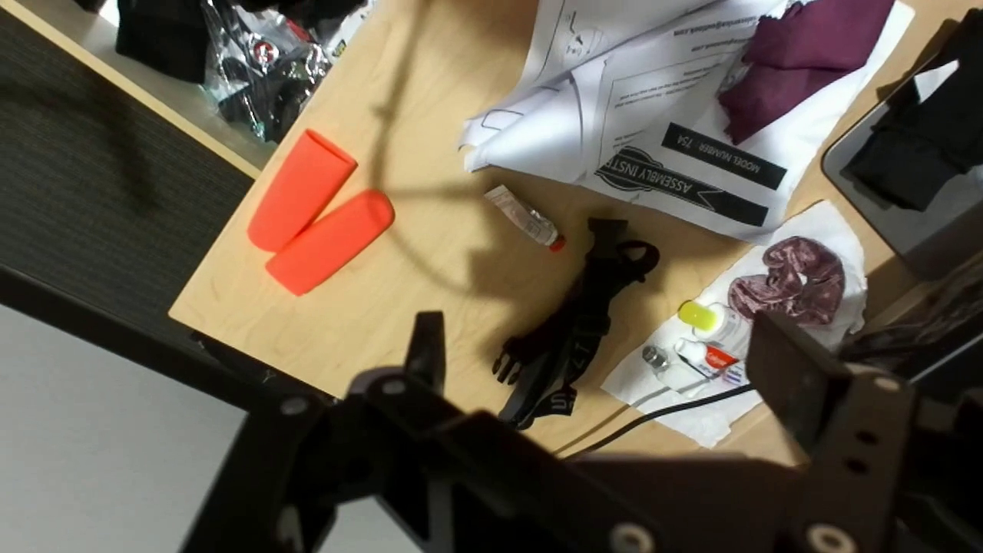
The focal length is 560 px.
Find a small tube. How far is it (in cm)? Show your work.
Position in the image: (527, 219)
Endpoints: (489, 190), (563, 246)
Apparent size = √((563 - 489)² + (246 - 190)²) = 93 px
True size ≈ 8.4 cm
Distance = focal length · true size / apparent size = 560 · 8.4 / 93 = 50.6 cm
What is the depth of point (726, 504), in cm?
8.7
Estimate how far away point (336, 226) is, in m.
0.456
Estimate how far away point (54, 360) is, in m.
1.216
